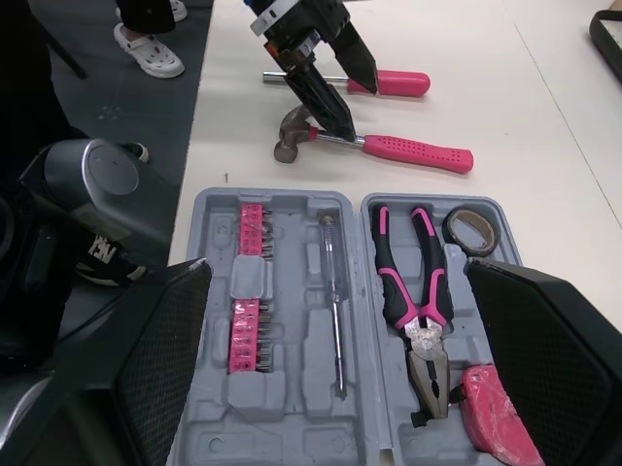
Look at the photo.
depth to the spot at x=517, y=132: 391 mm
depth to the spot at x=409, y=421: 231 mm
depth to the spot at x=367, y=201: 302 mm
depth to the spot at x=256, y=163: 340 mm
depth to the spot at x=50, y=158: 358 mm
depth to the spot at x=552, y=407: 67 mm
